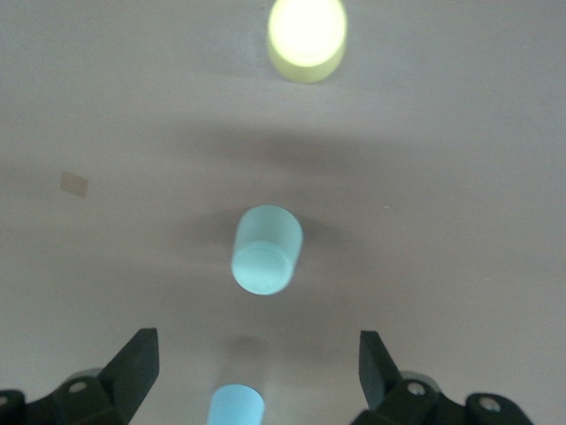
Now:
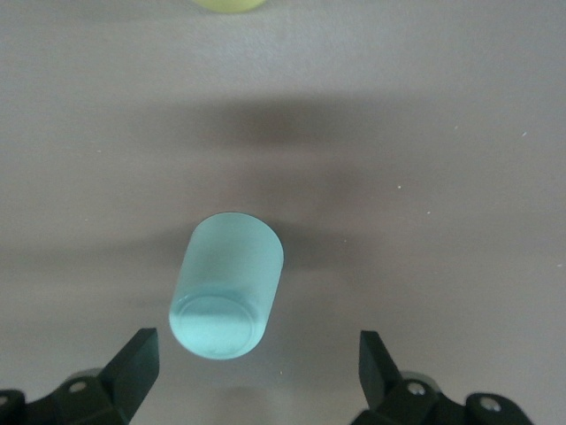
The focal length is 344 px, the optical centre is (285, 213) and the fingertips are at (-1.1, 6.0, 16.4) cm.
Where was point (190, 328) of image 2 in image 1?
[243, 269]
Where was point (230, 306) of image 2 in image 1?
[273, 257]
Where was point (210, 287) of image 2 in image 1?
[260, 244]
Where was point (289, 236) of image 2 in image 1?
[308, 228]
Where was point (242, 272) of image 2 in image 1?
[280, 239]
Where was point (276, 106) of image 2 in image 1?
[313, 141]
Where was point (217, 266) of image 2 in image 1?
[265, 233]
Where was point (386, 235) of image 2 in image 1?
[376, 238]
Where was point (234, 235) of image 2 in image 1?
[273, 218]
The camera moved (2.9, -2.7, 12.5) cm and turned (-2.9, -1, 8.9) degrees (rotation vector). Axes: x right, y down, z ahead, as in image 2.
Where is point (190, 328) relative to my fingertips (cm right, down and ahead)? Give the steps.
Same point in image 1: (243, 269)
Lens distortion: small
Corrected for the turn = (243, 269) rotated by (2.9, 1, -8.9) degrees = (257, 257)
Disparity in y = 257 - 328 = -71 px
Pixels from centre = 257 - 213 = 44 px
Depth = (focal length * move down - pixels from centre * move ahead) / disparity = (344 * (-2.7) - 44 * 12.5) / (-71) = (-928.8 - 550) / (-71) = -1478.8 / (-71) = 20.8 cm
Right of the camera = (x - centre x) * depth / focal length = (190 - 285) * 20.8 / 344 = -5.7 cm
Down from the camera = (y - centre y) * depth / focal length = (328 - 213) * 20.8 / 344 = 7.0 cm
Offset = (right, down, depth) - fingertips = (-5.7, 7.0, 20.8) - (-1.1, 6.0, 16.4) = (-4.6, 1.0, 4.4) cm
Between the fingers? no
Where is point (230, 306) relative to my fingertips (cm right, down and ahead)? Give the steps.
Same point in image 1: (273, 257)
Lens distortion: small
Corrected for the turn = (273, 257) rotated by (2.9, 1, -8.9) degrees = (285, 240)
Disparity in y = 240 - 306 = -66 px
Pixels from centre = 240 - 213 = 27 px
Depth = (focal length * move down - pixels from centre * move ahead) / disparity = (344 * (-2.7) - 27 * 12.5) / (-66) = (-928.8 - 337.5) / (-66) = -1266.3 / (-66) = 19.2 cm
Right of the camera = (x - centre x) * depth / focal length = (230 - 285) * 19.2 / 344 = -3.1 cm
Down from the camera = (y - centre y) * depth / focal length = (306 - 213) * 19.2 / 344 = 5.2 cm
Offset = (right, down, depth) - fingertips = (-3.1, 5.2, 19.2) - (-1.1, 6.0, 16.4) = (-2.0, -0.8, 2.8) cm
Between the fingers? no
